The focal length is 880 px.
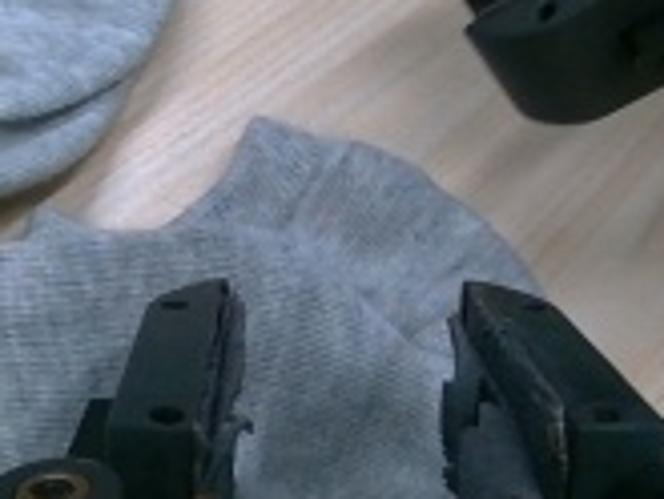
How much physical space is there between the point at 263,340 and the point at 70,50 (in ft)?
0.220

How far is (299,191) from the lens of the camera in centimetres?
14.7

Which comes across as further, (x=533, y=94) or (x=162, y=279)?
(x=533, y=94)

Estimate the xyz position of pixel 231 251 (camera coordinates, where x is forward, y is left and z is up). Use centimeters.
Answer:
(12.1, 1.4, 0.0)

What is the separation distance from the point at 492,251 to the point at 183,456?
9.2 centimetres

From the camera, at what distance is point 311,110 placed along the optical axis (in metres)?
0.170

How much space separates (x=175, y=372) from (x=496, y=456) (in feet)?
0.104

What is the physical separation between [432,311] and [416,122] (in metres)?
0.047

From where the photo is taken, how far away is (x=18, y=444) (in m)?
0.094

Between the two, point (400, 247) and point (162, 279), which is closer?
point (162, 279)

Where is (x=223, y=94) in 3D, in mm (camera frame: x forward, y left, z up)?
(168, 21, 29)

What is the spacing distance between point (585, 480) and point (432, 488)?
0.053m

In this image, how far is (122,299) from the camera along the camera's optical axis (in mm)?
101

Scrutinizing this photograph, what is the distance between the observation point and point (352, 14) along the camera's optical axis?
0.188 meters

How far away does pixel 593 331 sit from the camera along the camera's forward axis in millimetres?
155

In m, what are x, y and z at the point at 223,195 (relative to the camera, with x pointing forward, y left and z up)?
(0.144, 0.018, 0.009)

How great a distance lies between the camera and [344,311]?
127 millimetres

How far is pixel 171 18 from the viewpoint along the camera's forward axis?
0.582 feet

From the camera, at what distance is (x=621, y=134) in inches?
7.19

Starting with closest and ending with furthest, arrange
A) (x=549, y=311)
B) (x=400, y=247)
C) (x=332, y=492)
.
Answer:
1. (x=549, y=311)
2. (x=332, y=492)
3. (x=400, y=247)

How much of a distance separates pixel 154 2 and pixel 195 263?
70mm

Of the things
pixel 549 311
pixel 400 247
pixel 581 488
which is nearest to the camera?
pixel 581 488

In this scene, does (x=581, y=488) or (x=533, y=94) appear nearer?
(x=581, y=488)
